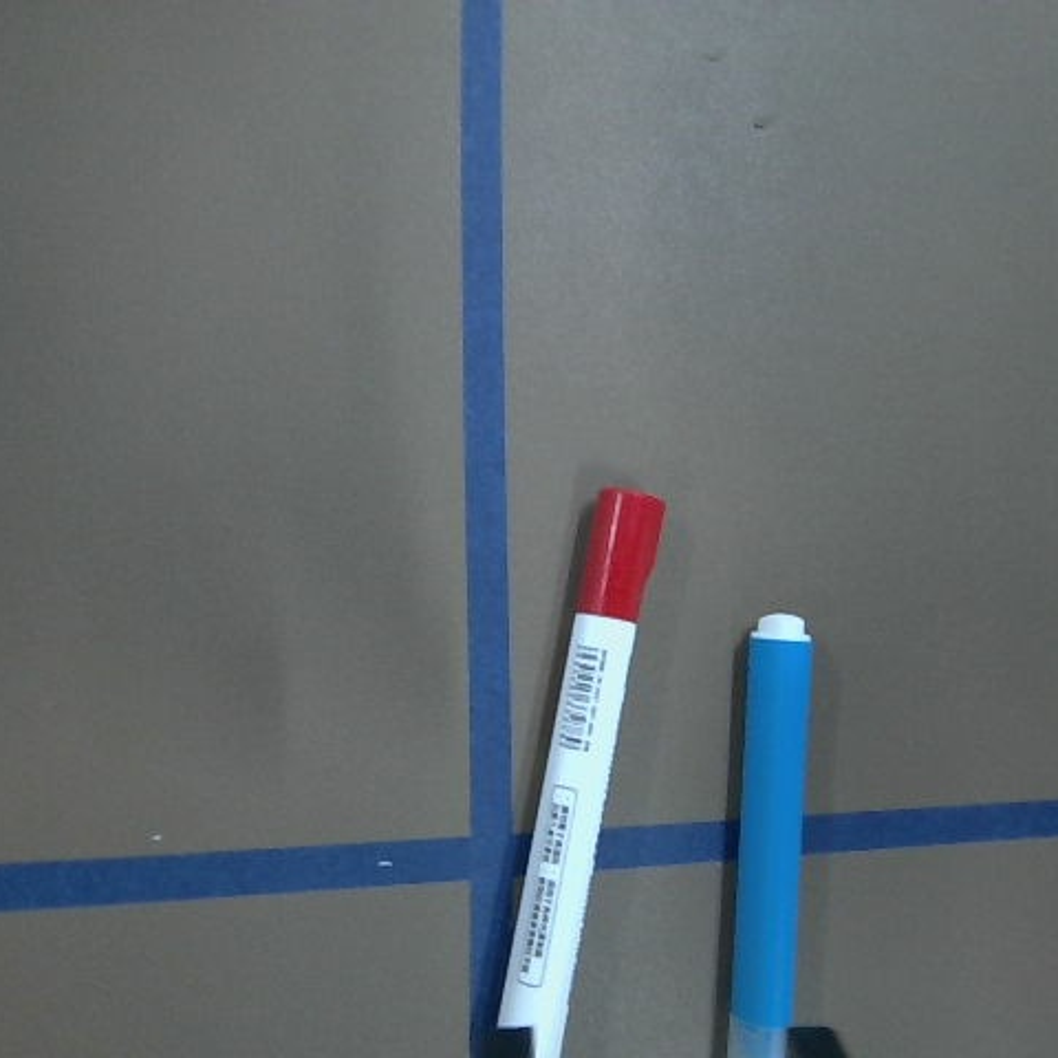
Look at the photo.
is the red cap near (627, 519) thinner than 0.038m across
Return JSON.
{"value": true}
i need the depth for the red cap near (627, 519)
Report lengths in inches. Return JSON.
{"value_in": 10}
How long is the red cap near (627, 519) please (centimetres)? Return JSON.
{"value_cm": 3}
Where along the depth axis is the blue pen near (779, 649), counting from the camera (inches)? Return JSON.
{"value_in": 10}
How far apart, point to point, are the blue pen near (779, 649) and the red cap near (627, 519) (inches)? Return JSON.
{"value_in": 2}
